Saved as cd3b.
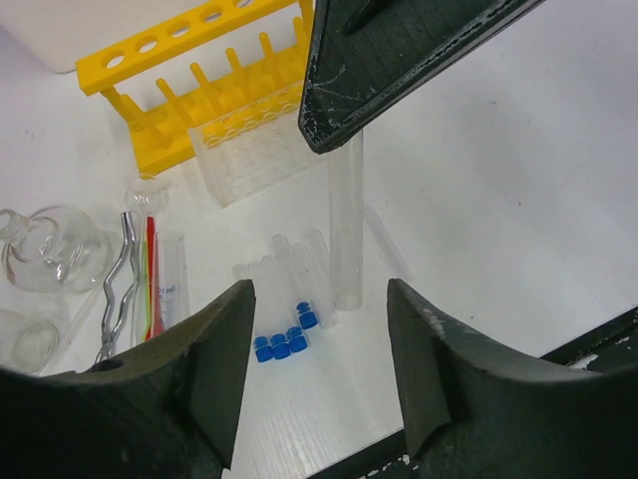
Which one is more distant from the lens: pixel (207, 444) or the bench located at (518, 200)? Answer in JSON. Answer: {"answer": "bench located at (518, 200)"}
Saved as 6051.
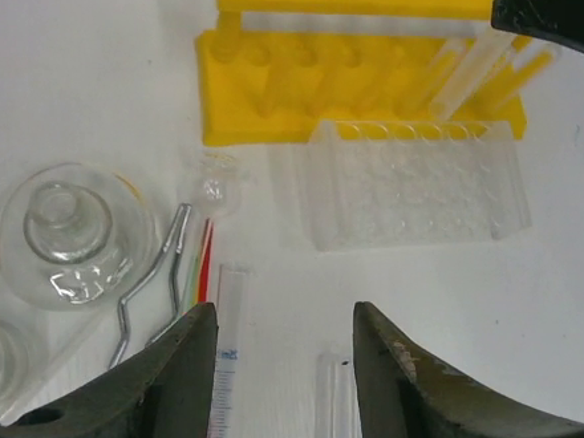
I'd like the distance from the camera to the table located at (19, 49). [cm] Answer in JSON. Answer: {"answer_cm": 32.5}
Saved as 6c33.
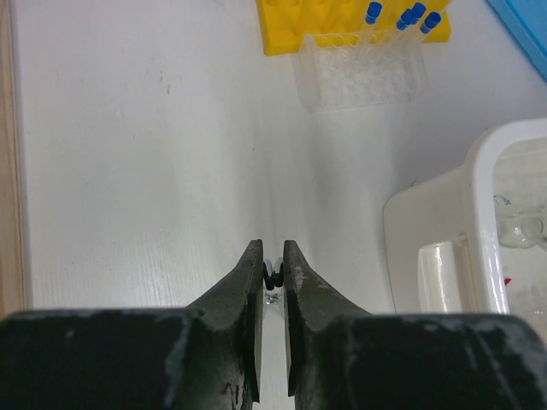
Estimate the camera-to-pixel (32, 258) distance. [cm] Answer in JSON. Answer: {"answer_cm": 32.1}
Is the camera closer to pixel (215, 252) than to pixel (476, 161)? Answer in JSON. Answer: {"answer": false}
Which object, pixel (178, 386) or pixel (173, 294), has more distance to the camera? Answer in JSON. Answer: {"answer": "pixel (173, 294)"}
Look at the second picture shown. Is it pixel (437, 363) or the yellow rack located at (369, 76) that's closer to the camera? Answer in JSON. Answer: {"answer": "pixel (437, 363)"}
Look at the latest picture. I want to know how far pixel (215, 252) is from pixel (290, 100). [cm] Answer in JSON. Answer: {"answer_cm": 18.9}
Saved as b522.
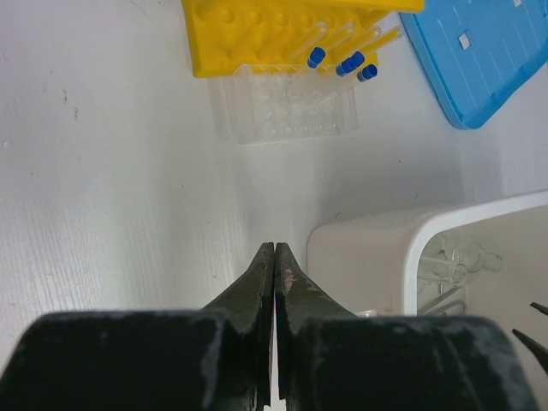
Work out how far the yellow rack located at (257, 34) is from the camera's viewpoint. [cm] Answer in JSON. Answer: {"answer_cm": 35.1}
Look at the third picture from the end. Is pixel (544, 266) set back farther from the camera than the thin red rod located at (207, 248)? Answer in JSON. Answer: {"answer": true}
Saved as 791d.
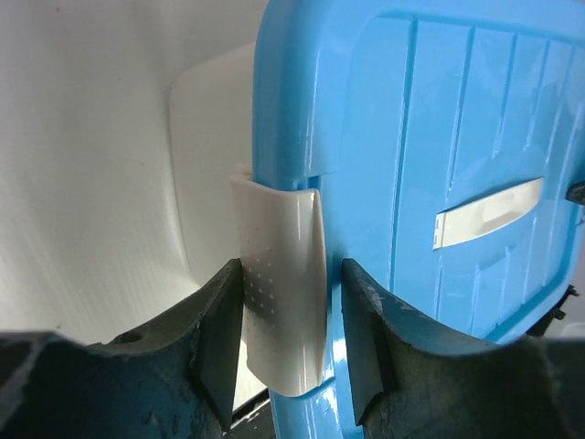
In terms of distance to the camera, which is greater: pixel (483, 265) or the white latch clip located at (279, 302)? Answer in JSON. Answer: {"answer": "pixel (483, 265)"}
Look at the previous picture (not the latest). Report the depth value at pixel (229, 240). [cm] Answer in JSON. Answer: {"answer_cm": 35.8}
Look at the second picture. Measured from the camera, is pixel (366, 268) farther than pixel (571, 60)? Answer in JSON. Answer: {"answer": false}
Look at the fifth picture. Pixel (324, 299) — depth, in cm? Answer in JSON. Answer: {"answer_cm": 13.0}
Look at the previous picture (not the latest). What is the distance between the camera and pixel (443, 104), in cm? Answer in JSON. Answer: {"answer_cm": 48.4}
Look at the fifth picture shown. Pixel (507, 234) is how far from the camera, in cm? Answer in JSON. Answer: {"answer_cm": 23.8}
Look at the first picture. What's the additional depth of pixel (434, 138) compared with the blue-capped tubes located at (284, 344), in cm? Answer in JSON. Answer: {"answer_cm": 6.8}
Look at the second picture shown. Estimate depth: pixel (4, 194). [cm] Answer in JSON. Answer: {"answer_cm": 29.7}
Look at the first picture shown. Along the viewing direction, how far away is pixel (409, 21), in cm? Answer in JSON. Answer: {"answer_cm": 9.7}
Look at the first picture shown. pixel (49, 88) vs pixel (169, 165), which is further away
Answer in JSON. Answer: {"answer": "pixel (49, 88)"}
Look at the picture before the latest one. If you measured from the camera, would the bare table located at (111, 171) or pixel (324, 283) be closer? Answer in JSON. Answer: {"answer": "bare table located at (111, 171)"}
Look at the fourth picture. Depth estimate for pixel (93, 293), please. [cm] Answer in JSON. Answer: {"answer_cm": 30.4}
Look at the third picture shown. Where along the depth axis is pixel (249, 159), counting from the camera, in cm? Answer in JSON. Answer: {"answer_cm": 36.5}
